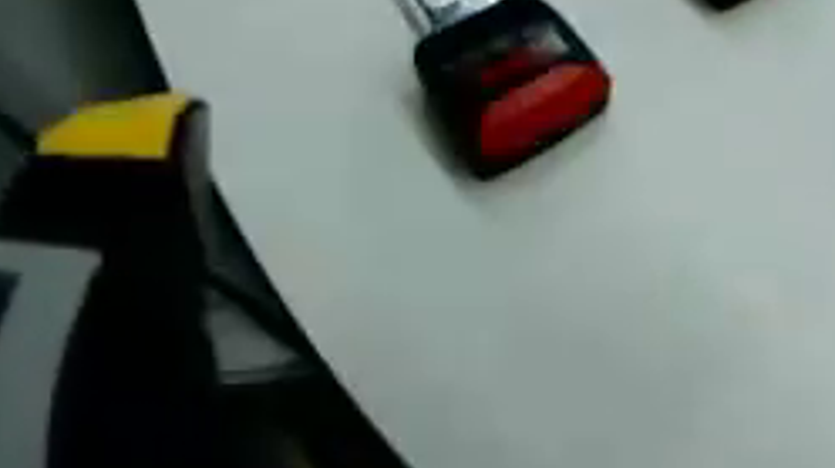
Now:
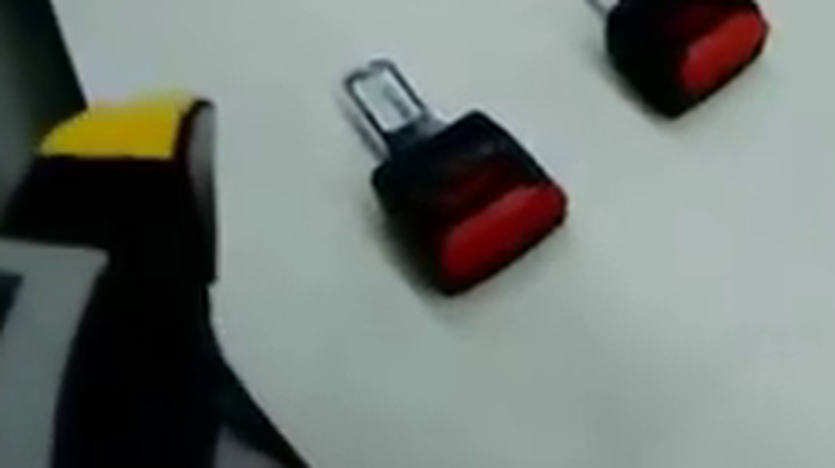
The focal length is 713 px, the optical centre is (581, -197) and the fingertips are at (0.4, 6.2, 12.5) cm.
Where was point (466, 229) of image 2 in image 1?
[505, 109]
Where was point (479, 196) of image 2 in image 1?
[521, 76]
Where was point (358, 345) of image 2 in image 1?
[386, 228]
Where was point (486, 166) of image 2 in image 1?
[530, 45]
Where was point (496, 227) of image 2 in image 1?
[536, 108]
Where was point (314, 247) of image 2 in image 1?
[349, 125]
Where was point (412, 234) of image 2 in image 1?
[450, 113]
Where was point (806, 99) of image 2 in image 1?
out of view
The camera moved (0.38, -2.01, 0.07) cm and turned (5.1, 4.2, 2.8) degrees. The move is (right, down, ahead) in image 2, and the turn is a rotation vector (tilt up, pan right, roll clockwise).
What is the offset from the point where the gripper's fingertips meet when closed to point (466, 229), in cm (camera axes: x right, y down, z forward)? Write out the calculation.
Same point in image 1: (505, 109)
Lens distortion: too large to triangulate
Estimated depth ≈ 18.0 cm
Right of the camera ≈ -3.4 cm
Down from the camera ≈ 12.5 cm
Offset = (right, down, depth) - fingertips = (-3.4, 12.5, 18.0) - (0.4, 6.2, 12.5) = (-3.8, 6.3, 5.5) cm
Between the fingers? no
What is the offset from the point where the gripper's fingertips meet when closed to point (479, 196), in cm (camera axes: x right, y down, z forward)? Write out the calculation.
Same point in image 1: (521, 76)
Lens distortion: too large to triangulate
Estimated depth ≈ 18.7 cm
Right of the camera ≈ -3.0 cm
Down from the camera ≈ 11.7 cm
Offset = (right, down, depth) - fingertips = (-3.0, 11.7, 18.7) - (0.4, 6.2, 12.5) = (-3.4, 5.5, 6.2) cm
Between the fingers? no
